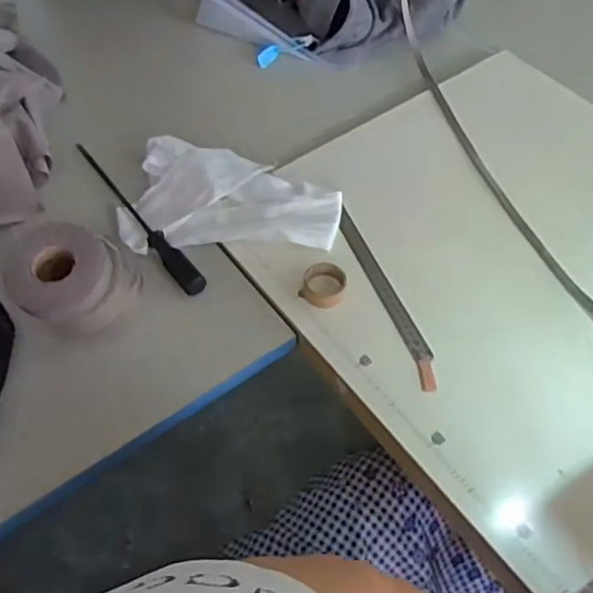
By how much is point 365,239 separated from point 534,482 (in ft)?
0.978

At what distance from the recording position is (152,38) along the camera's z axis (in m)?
0.895

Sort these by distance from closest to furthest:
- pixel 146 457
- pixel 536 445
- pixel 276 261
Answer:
pixel 536 445 → pixel 276 261 → pixel 146 457

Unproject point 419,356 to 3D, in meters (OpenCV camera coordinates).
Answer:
(0.121, 0.060, 0.596)

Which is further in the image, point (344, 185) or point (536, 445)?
point (344, 185)

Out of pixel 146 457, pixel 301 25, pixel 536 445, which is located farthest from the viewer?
pixel 146 457

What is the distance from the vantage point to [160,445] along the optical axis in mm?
1182

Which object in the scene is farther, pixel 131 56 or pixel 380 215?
pixel 131 56

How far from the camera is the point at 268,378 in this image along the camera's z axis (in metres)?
1.273

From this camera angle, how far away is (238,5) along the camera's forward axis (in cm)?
85.3

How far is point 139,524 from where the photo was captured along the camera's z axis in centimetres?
115.4

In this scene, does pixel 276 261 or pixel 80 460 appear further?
pixel 276 261

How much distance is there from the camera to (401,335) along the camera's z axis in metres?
0.608

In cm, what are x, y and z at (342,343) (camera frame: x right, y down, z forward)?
(4.5, 4.7, 59.7)

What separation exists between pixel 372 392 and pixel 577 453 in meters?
0.187

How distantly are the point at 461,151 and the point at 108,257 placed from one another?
444mm

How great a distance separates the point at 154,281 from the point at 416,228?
0.980 feet

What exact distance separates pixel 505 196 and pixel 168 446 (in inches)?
31.97

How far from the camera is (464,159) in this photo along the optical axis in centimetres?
73.5

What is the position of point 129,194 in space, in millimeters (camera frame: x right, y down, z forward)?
(-199, -121, 696)

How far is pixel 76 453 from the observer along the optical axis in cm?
56.9

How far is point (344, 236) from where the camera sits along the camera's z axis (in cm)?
67.3

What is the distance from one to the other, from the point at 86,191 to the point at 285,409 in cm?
72.1
